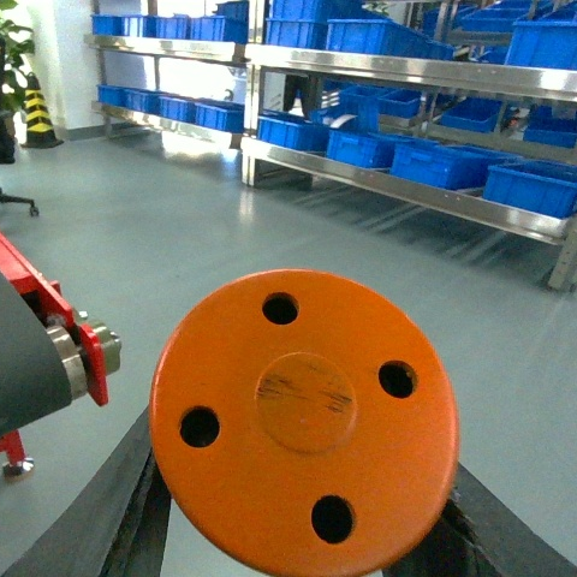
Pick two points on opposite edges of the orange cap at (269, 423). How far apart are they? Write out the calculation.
True size ≈ 4.3 cm
Edge pixels: (150, 423), (457, 423)
Apparent size = 457 − 150 = 307 px
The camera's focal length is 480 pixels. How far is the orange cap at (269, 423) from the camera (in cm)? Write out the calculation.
Distance = focal length × true size ÷ apparent size = 480 × 4.3 ÷ 307 = 6.7 cm
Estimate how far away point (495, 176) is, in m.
2.19
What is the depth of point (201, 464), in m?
0.07
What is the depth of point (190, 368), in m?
0.07
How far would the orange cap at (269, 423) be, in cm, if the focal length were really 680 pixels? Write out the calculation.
Distance = focal length × true size ÷ apparent size = 680 × 4.3 ÷ 307 = 9.5 cm
